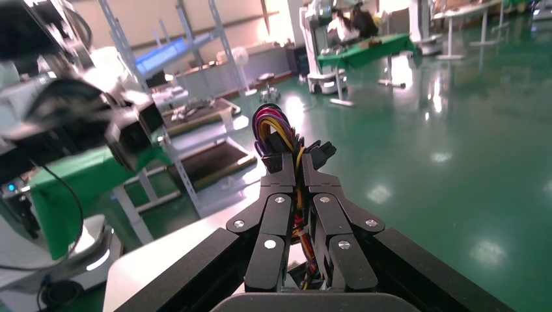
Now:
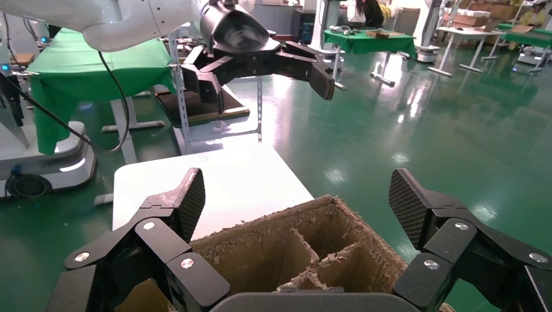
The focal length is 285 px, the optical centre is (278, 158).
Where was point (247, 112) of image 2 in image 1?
[253, 160]
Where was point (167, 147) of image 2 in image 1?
[189, 215]
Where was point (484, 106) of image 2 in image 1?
[513, 76]
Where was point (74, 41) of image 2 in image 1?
hidden
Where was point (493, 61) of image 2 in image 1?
[506, 28]
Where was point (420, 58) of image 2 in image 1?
[425, 51]
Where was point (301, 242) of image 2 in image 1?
out of view
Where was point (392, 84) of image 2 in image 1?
[403, 85]
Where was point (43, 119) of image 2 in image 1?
[50, 227]
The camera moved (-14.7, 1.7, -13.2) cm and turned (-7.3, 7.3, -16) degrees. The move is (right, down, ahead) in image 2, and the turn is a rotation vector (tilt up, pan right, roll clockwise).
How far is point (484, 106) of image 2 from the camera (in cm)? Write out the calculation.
In image 1: (513, 76)
Lens distortion: small
Without the rotation = (513, 76) rotated by (7.3, -7.3, 16) degrees = (480, 105)
Parallax in x = 480 - 484 = -4 px, too small to triangulate
Estimated depth: about 390.7 cm
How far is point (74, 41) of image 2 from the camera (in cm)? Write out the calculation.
In image 1: hidden, so can't triangulate
Estimated depth: about 164.5 cm
